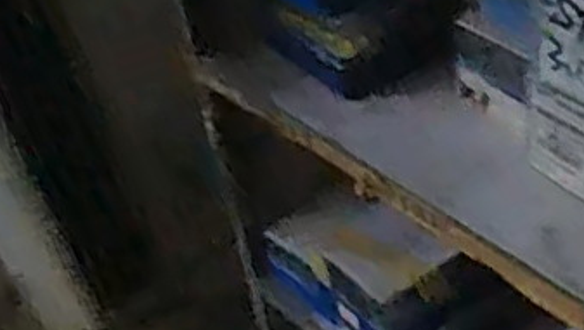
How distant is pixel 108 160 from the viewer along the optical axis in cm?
104.9

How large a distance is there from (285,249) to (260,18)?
167 millimetres

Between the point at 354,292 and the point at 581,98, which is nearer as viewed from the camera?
the point at 581,98

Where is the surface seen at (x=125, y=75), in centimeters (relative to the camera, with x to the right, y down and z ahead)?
(-14.2, -7.7, 85.2)

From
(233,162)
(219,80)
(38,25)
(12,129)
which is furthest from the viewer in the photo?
(12,129)

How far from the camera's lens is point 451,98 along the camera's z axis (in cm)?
56.2

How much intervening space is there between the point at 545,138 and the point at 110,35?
418mm

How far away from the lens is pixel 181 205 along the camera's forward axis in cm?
107.7

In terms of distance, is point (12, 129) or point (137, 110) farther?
point (12, 129)

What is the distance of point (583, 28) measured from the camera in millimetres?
401

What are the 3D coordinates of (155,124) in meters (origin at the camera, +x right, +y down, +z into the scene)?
(-0.128, -0.038, 0.933)

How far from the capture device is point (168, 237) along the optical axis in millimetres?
1136

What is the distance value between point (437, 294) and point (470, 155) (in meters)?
0.086

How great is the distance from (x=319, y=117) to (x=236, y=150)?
402mm

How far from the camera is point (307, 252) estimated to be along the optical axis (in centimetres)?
68.6

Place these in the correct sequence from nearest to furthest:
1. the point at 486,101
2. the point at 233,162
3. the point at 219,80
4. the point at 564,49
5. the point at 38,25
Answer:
the point at 564,49 < the point at 486,101 < the point at 219,80 < the point at 38,25 < the point at 233,162

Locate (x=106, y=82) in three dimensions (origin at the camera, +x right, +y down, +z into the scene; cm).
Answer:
(-16.4, -7.3, 88.6)

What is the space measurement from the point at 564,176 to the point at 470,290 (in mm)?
133

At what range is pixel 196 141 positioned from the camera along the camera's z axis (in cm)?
96.0

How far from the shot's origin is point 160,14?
2.334 feet

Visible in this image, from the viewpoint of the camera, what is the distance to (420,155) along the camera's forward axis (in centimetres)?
58.3

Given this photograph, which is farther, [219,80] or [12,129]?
[12,129]

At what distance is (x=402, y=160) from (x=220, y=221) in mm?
513
